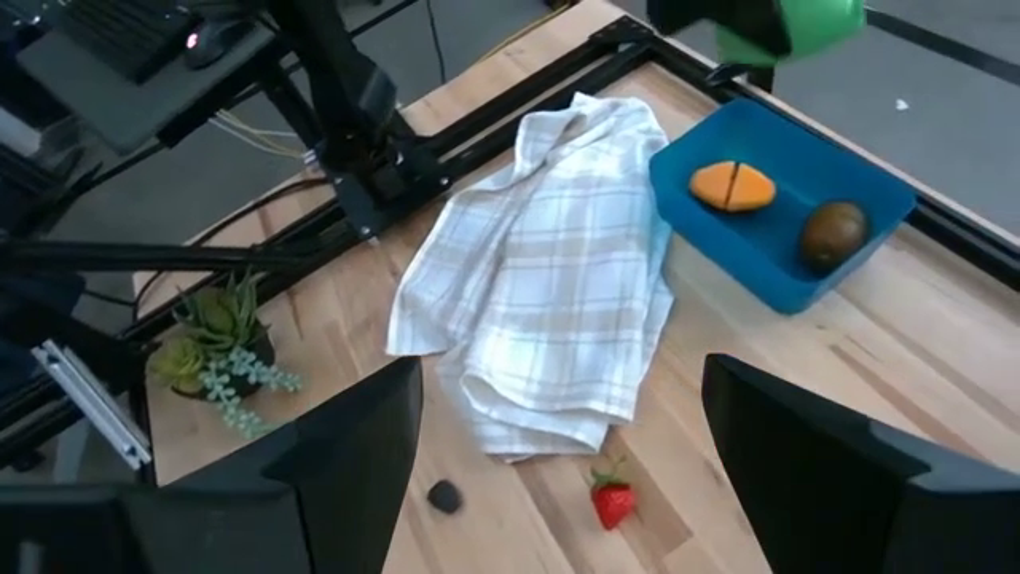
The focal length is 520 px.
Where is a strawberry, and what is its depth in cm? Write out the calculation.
Pixel: (611, 491)
Opposite edges: (594, 501), (632, 488)
Size in pixels = sqrt((632 - 594)^2 + (501 - 488)^2) = 40 px
Actual size: about 2.9 cm
Distance = focal length * actual size / size in pixels = 520 * 2.9 / 40 = 37.7 cm
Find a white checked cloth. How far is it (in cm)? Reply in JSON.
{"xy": [533, 294], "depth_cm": 49.5}
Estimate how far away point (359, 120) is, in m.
0.49
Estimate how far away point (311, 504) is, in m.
0.06
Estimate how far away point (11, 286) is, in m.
0.47
